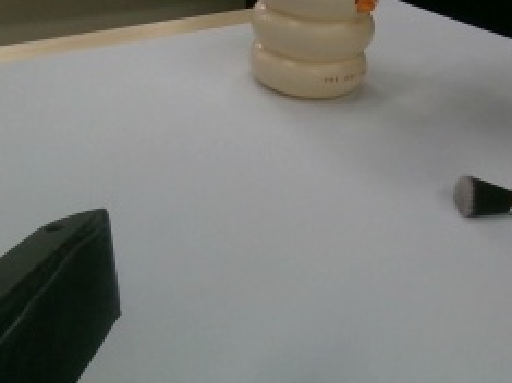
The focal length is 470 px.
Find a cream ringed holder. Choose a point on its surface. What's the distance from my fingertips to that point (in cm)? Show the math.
Where the fingertips would meet: pixel (330, 223), depth ≈ 11.2 cm
Cream ringed holder: pixel (312, 25), depth ≈ 35.0 cm
Ahead = object depth − fingertip depth = 35.0 − 11.2 = 23.8 cm
Right of the fingertips ≈ 0.9 cm
Down from the fingertips ≈ -13.3 cm
Total distance = √(ahead² + right² + down²) = √(23.8² + 0.9² + (-13.3)²) = 27.3 cm
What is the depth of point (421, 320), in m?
0.212
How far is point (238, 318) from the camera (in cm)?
20.3
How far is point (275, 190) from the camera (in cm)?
28.1
